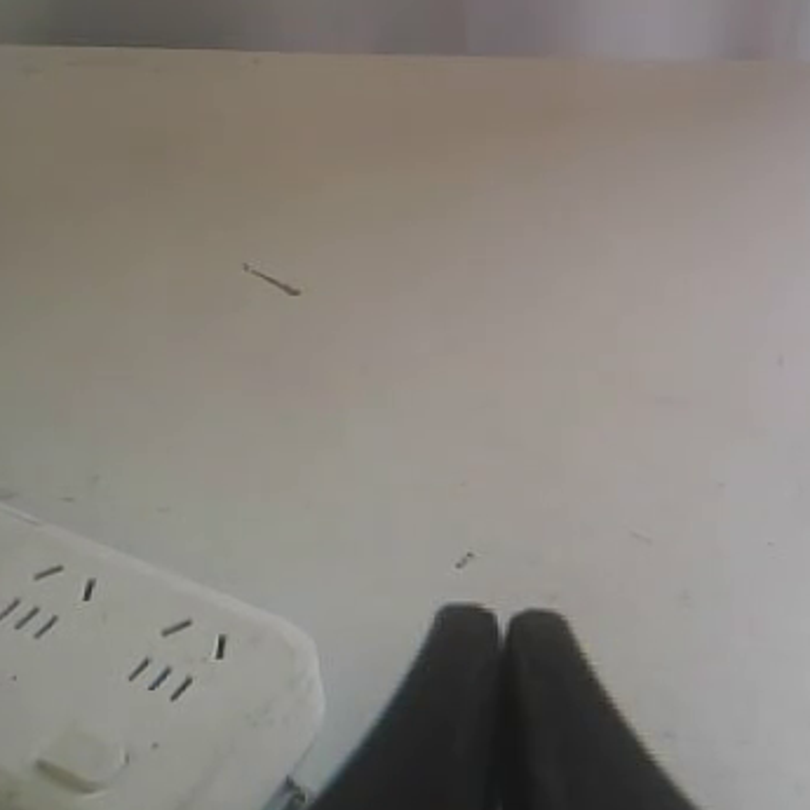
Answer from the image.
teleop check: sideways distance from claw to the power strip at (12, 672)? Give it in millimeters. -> Approximately 98 mm to the left.
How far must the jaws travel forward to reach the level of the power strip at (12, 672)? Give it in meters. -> About 0.102 m along the axis.
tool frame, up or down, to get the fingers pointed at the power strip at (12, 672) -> It's down.
